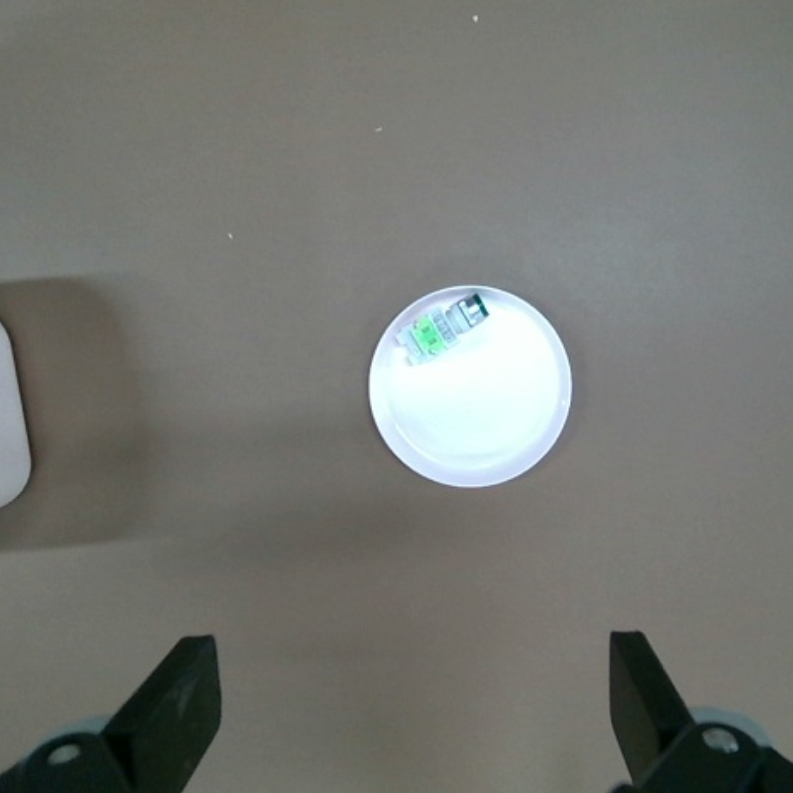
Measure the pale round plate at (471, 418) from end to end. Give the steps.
Real size ≈ 18.3 cm
Endpoints: (370, 387), (571, 387)
Size in pixels = 571 - 370 = 201 px
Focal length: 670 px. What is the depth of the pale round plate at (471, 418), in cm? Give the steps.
Distance = focal length × real size / size in pixels = 670 × 18.3 / 201 = 61.0 cm
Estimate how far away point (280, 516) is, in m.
0.638
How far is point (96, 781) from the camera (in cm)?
9.6
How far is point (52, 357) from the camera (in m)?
0.625
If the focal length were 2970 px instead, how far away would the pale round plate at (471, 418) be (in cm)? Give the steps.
Distance = focal length × real size / size in pixels = 2970 × 18.3 / 201 = 270.4 cm
